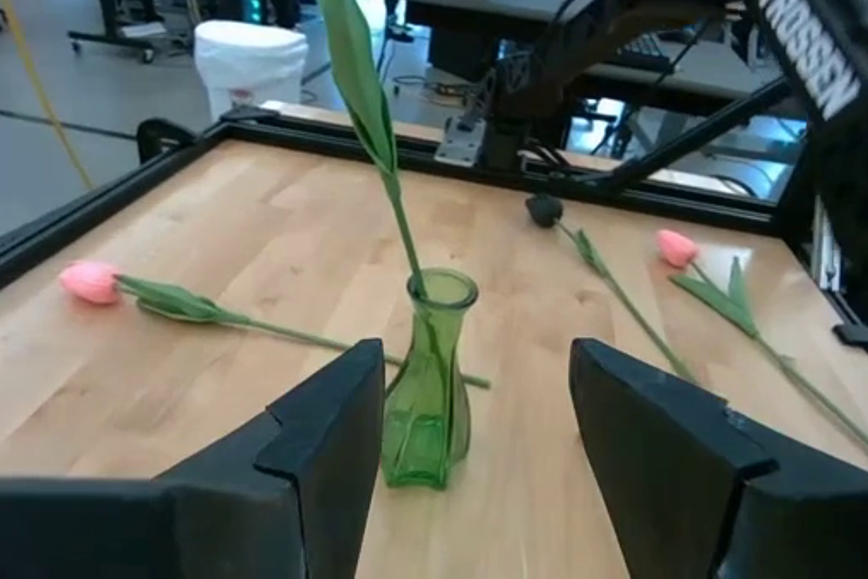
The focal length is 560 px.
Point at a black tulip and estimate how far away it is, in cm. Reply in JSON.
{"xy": [546, 208], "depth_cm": 62.7}
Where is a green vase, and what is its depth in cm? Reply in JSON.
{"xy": [428, 418], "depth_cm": 31.8}
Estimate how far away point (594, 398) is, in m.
0.093
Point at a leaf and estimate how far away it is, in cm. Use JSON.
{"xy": [694, 286], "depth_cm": 55.7}
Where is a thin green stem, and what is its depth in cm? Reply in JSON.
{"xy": [778, 358], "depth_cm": 47.7}
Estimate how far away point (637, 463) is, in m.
0.079
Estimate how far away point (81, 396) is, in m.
0.356
